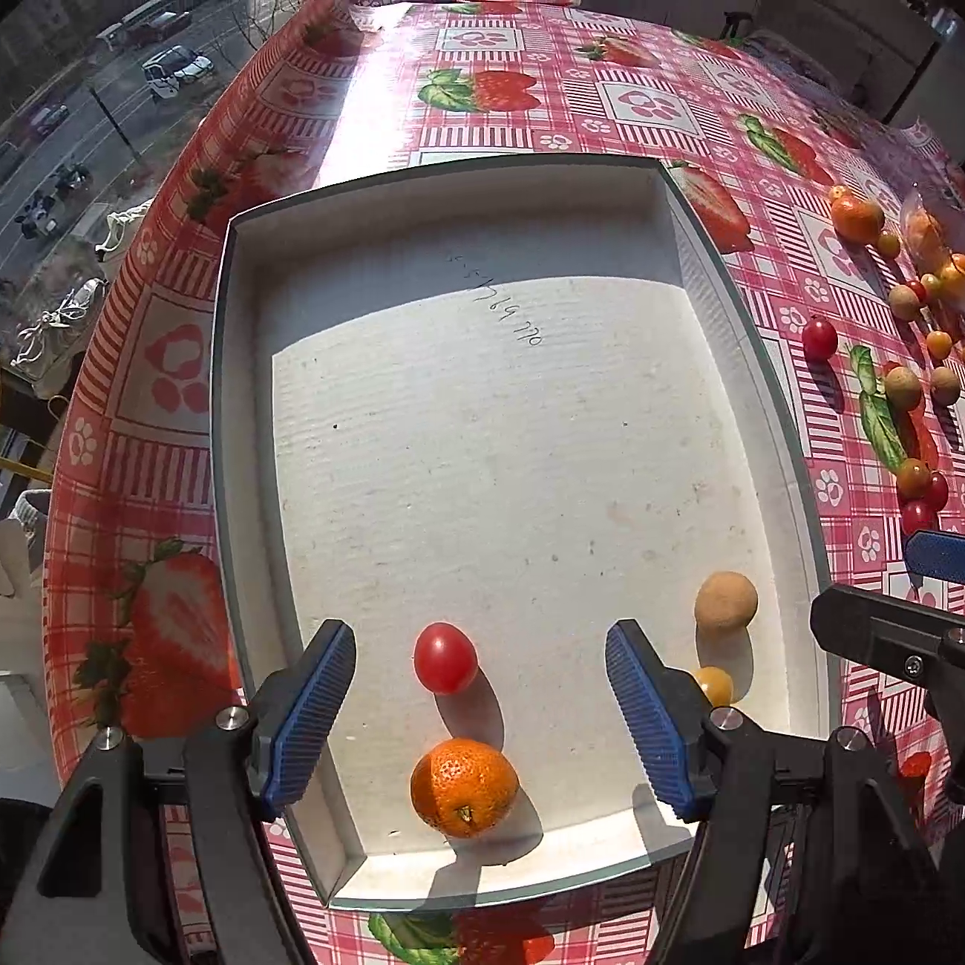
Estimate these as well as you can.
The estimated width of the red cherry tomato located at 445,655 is 0.023 m.
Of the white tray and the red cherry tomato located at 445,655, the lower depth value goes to the red cherry tomato.
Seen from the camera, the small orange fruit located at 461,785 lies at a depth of 0.127 m.
